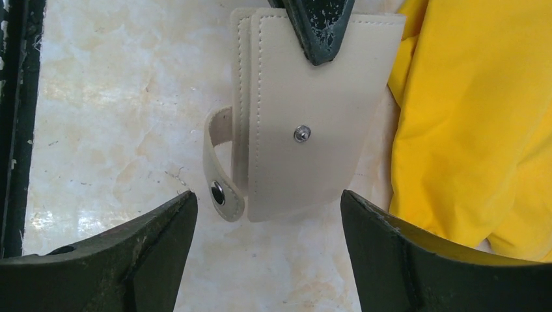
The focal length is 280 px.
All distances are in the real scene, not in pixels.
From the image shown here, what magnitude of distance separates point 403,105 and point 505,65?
0.248ft

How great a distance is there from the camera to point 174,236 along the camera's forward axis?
0.367 ft

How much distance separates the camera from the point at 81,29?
0.598 feet

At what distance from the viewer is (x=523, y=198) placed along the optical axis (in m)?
0.28

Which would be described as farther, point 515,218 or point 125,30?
point 515,218

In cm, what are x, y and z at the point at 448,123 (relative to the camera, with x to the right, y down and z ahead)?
(14.3, -2.8, 23.1)

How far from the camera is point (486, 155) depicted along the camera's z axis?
0.720 feet

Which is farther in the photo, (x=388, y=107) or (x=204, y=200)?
(x=388, y=107)

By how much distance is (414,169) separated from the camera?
0.24 m

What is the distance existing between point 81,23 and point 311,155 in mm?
174

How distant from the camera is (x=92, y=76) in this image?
0.19 metres

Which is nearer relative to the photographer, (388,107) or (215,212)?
(215,212)

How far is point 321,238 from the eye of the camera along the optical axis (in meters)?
0.24

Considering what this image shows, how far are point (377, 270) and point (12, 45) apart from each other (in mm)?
239

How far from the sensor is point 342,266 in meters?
0.25

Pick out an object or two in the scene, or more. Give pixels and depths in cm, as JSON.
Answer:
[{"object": "small metal snap stud", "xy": [301, 133], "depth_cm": 13.2}]

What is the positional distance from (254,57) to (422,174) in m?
0.20

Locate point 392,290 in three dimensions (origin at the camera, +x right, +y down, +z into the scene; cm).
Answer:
(3.6, 4.1, 8.6)
